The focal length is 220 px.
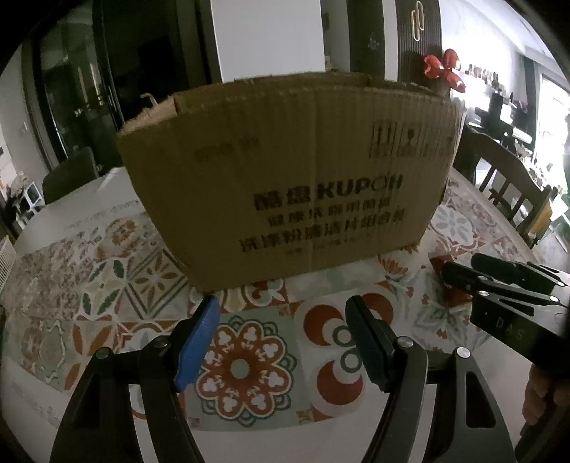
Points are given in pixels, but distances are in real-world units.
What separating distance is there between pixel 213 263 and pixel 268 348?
0.076 m

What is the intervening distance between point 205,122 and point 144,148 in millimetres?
34

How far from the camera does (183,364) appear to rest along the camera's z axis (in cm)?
6.6

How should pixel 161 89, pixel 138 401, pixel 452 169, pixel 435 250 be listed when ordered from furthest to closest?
pixel 161 89, pixel 452 169, pixel 435 250, pixel 138 401

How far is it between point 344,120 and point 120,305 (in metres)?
0.259

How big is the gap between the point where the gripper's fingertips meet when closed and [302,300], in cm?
5.2

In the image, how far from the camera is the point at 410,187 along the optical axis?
139 millimetres

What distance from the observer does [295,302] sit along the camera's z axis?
6.98 inches

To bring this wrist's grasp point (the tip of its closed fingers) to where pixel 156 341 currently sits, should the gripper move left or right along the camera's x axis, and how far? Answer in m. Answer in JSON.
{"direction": "left", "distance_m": 0.051}

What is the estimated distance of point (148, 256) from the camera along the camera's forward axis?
0.751 ft

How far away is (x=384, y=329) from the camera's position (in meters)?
0.084

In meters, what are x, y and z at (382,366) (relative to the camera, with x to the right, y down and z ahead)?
(0.037, 0.046, 0.066)

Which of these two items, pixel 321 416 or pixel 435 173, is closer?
pixel 321 416

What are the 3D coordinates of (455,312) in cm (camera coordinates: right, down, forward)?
(15.7, 6.5, 14.6)

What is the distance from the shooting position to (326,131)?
100mm

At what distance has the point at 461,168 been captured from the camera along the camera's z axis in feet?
1.431

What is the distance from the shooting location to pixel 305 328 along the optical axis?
16.0 centimetres

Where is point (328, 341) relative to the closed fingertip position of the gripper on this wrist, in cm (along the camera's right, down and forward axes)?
(3.5, 4.0, 2.1)

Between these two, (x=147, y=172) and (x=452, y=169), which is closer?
(x=147, y=172)

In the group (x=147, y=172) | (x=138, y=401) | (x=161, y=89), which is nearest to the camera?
(x=147, y=172)

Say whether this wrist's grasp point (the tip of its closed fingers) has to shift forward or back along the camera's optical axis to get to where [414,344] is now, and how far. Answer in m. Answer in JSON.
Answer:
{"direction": "back", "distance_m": 0.062}

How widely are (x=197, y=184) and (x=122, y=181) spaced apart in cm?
46.4

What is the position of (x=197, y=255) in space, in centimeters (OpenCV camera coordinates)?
(-6.1, 1.0, 14.8)

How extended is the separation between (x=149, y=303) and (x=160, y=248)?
0.248ft

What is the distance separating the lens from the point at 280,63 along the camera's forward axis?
924 millimetres

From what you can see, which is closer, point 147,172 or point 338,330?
point 147,172
